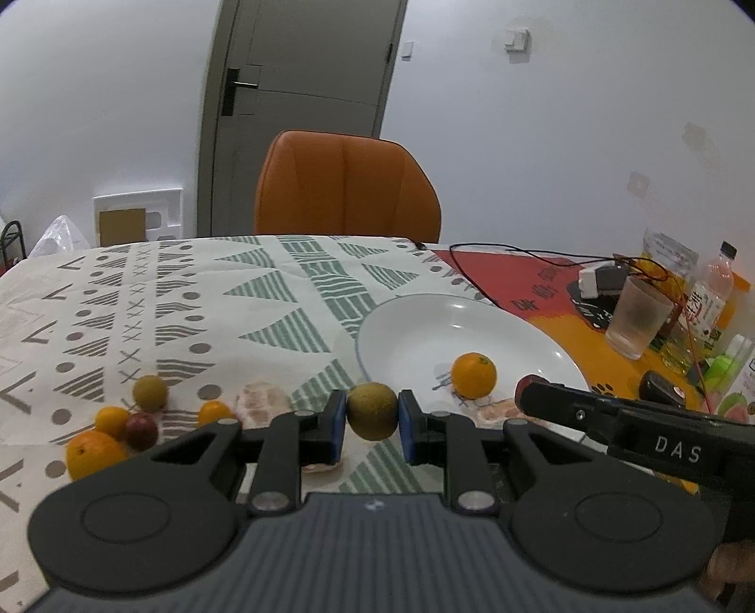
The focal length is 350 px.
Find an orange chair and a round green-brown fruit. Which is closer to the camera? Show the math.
Orange chair: pixel (347, 186), depth ≈ 80.5 cm
Round green-brown fruit: pixel (372, 410), depth ≈ 13.1 cm
Depths: 13.1 < 80.5
Closer to the camera: round green-brown fruit
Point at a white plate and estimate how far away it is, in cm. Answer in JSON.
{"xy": [415, 326], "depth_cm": 32.9}
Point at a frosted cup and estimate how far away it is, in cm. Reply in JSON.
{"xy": [638, 317], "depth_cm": 38.4}
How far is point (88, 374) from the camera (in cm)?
20.4
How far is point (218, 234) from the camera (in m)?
1.573
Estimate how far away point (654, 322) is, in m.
0.373
